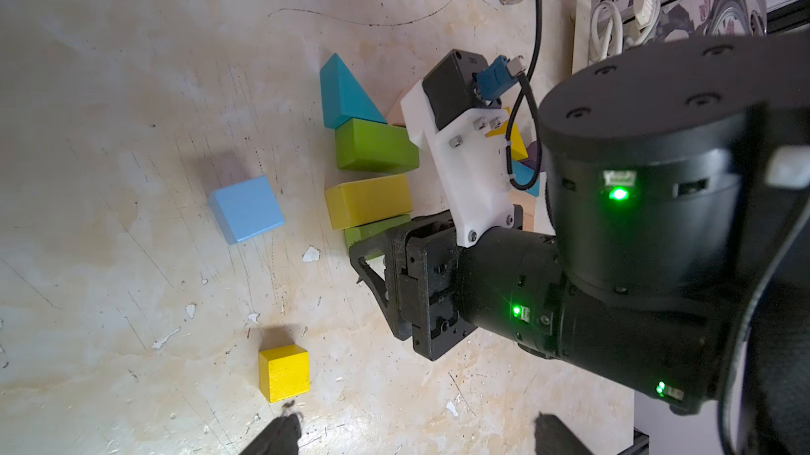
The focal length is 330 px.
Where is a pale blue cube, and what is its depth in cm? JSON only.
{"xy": [247, 208], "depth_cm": 19.0}
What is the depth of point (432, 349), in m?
0.180
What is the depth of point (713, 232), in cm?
8.9
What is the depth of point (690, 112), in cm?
8.0
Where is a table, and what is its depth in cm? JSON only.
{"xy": [90, 121], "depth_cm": 17.1}
